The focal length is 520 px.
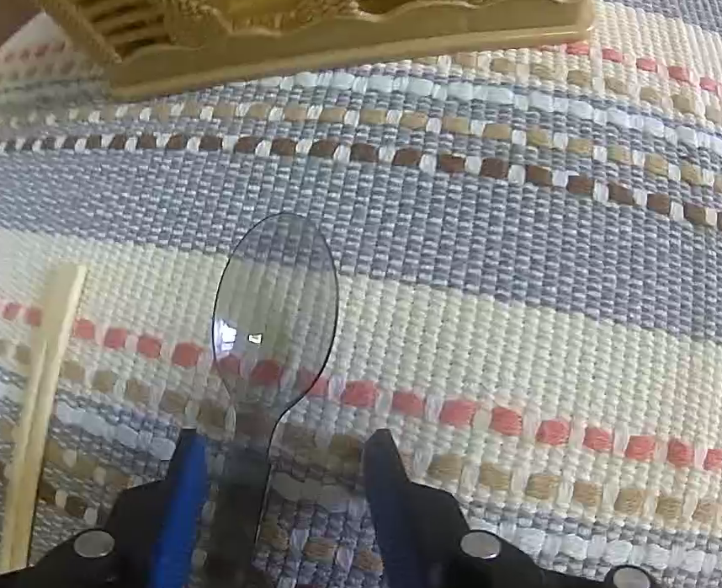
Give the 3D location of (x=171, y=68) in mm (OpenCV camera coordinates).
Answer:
(-65, -82, 164)

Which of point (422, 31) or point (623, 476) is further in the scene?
point (422, 31)

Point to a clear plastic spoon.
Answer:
(257, 382)

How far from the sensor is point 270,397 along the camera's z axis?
0.136m

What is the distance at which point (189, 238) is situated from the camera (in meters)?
0.154

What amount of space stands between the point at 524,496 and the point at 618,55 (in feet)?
0.480

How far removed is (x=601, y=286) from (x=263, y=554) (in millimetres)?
117

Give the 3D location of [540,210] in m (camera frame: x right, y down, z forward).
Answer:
(0.052, -0.024, 0.141)

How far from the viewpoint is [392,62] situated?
0.535 feet

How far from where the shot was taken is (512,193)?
144mm

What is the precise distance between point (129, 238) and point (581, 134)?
0.489 feet

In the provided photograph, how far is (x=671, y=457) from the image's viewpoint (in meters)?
0.117

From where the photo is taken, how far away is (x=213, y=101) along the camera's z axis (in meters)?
0.169

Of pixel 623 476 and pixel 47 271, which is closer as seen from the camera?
pixel 623 476

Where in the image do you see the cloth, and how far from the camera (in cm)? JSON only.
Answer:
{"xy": [628, 248], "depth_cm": 13.6}

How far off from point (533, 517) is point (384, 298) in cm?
7.1

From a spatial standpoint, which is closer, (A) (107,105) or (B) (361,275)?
(B) (361,275)

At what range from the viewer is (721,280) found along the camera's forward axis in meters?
0.128

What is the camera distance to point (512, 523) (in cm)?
11.9
